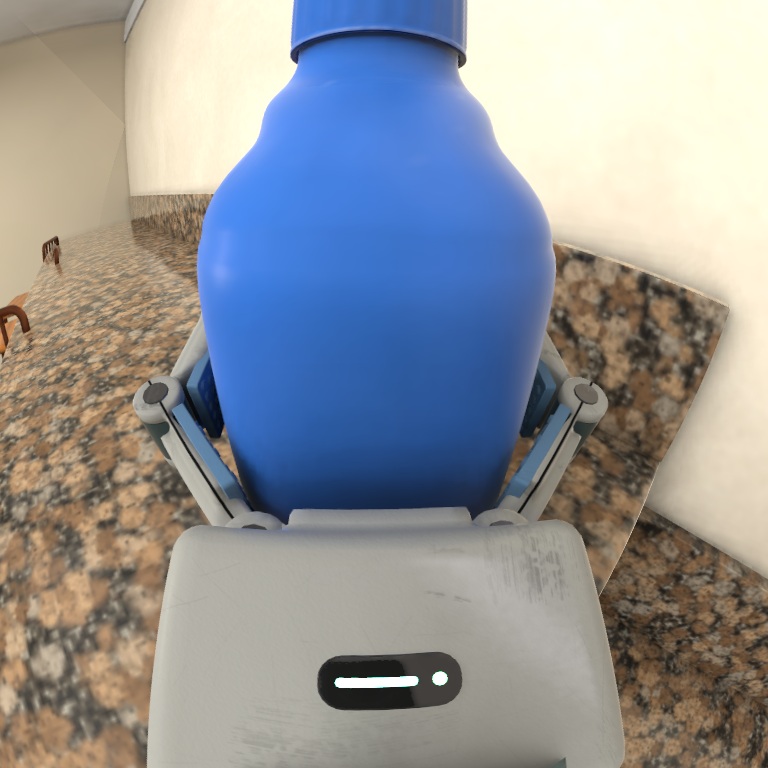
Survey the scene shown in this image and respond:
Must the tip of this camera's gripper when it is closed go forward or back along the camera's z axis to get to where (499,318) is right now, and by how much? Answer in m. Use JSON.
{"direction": "back", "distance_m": 0.075}

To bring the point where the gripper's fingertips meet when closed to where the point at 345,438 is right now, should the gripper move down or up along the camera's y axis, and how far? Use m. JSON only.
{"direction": "down", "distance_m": 0.031}

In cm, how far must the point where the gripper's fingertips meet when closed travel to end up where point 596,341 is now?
26.7

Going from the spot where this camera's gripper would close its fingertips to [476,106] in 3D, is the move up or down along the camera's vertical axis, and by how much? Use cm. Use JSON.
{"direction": "up", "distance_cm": 4.9}

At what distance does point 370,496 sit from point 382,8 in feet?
0.400

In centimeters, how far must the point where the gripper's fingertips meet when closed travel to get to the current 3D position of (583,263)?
25.5

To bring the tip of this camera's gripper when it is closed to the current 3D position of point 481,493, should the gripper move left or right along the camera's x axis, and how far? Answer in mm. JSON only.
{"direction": "right", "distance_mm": 28}

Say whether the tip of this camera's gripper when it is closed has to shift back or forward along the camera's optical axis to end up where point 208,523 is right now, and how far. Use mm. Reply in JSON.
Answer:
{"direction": "forward", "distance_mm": 104}

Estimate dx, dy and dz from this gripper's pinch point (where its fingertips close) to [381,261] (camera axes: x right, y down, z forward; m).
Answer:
(0.004, 0.003, -0.081)

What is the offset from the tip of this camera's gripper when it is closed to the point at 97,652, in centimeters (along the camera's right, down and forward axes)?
(-16.6, 18.1, 0.7)

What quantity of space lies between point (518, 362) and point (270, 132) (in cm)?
7.0

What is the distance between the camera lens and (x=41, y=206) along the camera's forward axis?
1.476 m

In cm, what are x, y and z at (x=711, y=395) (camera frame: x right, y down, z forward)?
(29.4, 1.0, 25.5)

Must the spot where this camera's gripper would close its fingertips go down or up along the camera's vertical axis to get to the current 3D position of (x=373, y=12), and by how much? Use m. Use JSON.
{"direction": "up", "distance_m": 0.076}

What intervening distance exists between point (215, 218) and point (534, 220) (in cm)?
5.7

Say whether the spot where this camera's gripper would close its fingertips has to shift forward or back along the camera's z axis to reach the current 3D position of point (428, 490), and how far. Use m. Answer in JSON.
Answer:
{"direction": "back", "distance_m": 0.057}

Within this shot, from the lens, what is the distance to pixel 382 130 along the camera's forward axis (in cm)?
6.0

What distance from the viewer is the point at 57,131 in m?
1.323

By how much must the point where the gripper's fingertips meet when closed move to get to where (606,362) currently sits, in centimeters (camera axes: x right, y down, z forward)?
(20.9, 0.1, 17.6)

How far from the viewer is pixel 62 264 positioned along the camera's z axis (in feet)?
3.317
